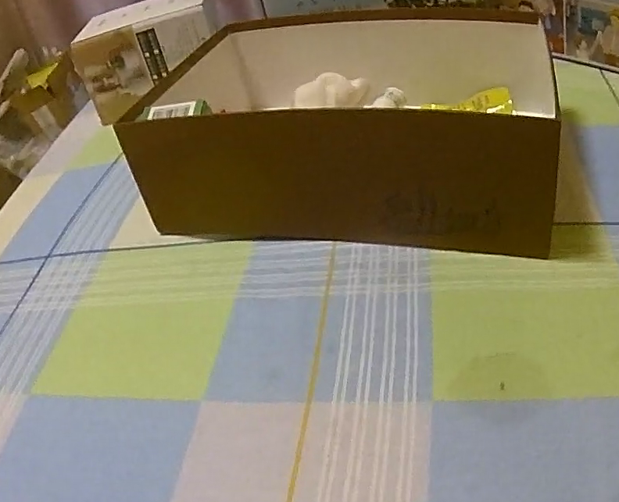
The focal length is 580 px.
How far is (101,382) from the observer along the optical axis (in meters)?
0.394

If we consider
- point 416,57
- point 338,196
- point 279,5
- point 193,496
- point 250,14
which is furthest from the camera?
point 250,14

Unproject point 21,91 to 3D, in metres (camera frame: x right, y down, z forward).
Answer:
(-0.648, -0.402, 1.215)

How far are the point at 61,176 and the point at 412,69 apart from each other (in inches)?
16.85

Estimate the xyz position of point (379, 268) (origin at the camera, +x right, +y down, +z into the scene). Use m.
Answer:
(0.052, 0.012, 0.440)

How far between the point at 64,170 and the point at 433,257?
48.3cm

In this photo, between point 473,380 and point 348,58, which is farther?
point 348,58

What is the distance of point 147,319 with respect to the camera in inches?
17.28

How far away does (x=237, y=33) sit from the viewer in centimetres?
63.2

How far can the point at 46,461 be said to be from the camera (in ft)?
1.128

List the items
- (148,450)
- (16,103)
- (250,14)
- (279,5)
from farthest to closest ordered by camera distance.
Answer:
(250,14) → (16,103) → (279,5) → (148,450)

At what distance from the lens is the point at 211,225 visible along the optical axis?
49.9 cm

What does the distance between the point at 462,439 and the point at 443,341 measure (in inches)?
3.02

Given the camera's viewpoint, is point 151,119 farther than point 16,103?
No

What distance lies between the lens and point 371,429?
0.326m

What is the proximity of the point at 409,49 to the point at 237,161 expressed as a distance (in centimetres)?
25.7

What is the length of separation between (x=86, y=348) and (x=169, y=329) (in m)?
0.070

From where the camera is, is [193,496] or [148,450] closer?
[193,496]

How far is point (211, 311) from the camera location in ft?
1.417

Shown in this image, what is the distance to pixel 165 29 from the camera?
691mm

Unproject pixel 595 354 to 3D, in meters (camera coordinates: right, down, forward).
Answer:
(0.183, 0.058, 0.338)

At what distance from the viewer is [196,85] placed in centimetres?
57.6

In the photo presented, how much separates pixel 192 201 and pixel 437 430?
0.280 metres
